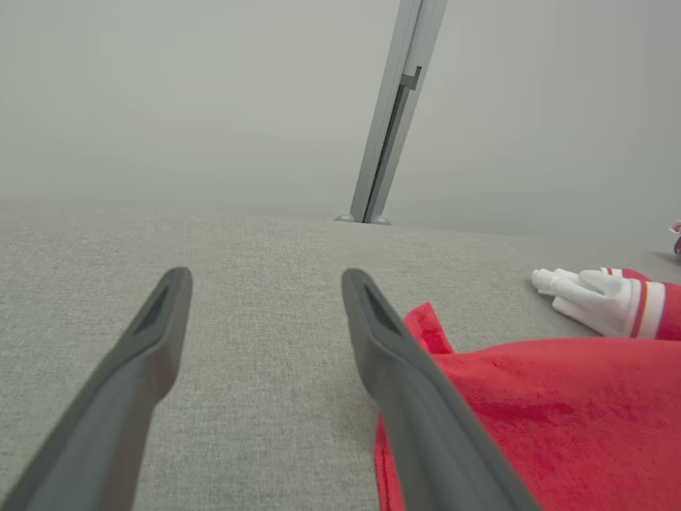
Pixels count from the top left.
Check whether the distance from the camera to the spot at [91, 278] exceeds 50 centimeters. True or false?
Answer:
False
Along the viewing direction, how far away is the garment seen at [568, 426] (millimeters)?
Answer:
197
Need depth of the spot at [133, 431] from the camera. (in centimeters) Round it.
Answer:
6
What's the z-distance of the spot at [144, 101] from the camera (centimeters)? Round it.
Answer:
57
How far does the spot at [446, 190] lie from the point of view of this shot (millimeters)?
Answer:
754
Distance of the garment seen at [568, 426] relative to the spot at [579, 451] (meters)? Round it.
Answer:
0.01
